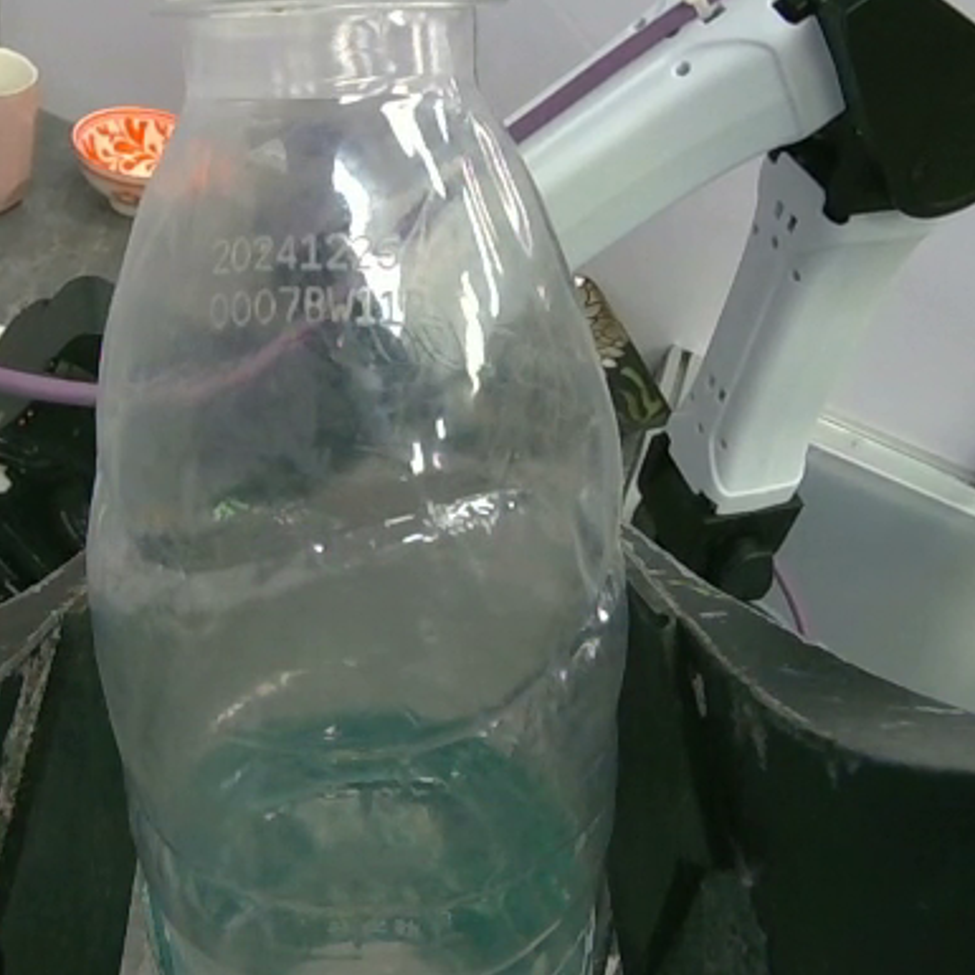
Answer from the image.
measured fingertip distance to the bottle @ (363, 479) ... 6.8cm.
